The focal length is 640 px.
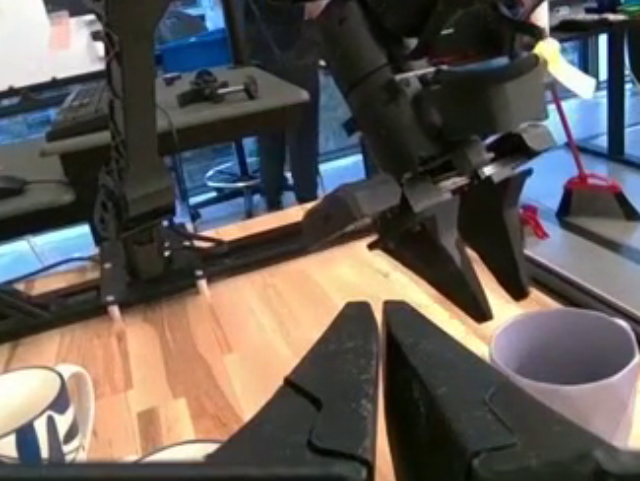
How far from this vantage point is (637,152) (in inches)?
135.24

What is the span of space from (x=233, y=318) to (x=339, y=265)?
0.511 feet

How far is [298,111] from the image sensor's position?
112.9 centimetres

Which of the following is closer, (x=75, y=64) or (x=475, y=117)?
(x=475, y=117)

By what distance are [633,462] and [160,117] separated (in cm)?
112.5

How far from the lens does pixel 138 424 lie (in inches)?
21.98

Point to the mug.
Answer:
(568, 373)

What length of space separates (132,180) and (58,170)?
1.722 ft

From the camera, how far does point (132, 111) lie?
0.642 meters

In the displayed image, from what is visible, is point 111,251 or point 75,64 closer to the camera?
point 111,251

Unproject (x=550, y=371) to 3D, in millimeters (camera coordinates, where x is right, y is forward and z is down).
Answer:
(156, 435, 88)

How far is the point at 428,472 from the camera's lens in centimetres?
7.5

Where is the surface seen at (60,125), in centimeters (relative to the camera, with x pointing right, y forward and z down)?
(-45.2, 110.4, -20.1)

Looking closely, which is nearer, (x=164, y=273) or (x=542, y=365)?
(x=542, y=365)

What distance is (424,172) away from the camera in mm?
367

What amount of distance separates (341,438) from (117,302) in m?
0.738

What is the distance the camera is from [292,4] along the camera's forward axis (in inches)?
15.60

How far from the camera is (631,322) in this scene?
1.829 ft
